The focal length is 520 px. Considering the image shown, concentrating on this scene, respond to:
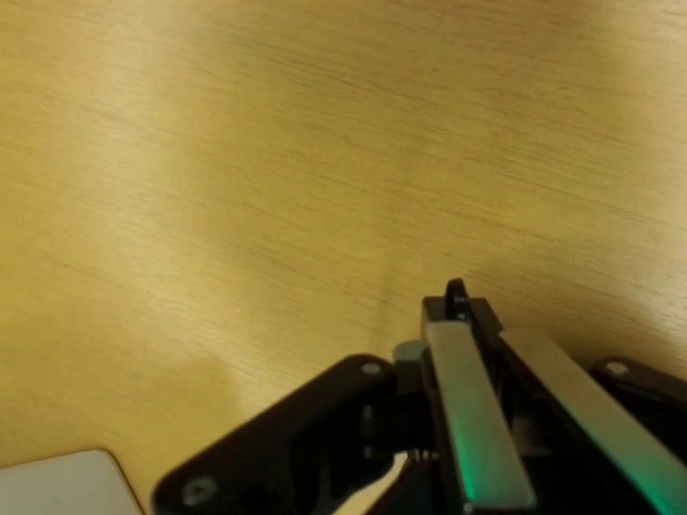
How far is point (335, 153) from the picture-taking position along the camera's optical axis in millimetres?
307

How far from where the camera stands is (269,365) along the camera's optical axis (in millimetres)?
361

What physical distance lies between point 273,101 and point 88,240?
0.18m

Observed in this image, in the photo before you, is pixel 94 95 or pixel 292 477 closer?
pixel 292 477

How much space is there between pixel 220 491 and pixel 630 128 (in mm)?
256

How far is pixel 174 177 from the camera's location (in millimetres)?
347

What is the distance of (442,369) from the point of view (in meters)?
0.12

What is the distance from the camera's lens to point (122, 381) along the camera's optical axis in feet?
1.35

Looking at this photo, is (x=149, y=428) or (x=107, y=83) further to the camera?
(x=149, y=428)

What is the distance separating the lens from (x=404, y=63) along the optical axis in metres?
0.28

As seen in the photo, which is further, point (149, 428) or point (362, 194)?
point (149, 428)

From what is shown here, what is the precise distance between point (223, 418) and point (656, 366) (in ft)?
0.94

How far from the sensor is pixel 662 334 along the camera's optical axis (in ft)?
0.90

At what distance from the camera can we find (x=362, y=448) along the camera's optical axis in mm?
121

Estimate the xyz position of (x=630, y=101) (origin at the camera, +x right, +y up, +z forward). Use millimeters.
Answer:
(140, 76, 252)

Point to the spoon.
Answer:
(456,290)

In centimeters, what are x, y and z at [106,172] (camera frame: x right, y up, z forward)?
(-16.1, 5.8, 36.4)

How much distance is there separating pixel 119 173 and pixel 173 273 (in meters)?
0.08
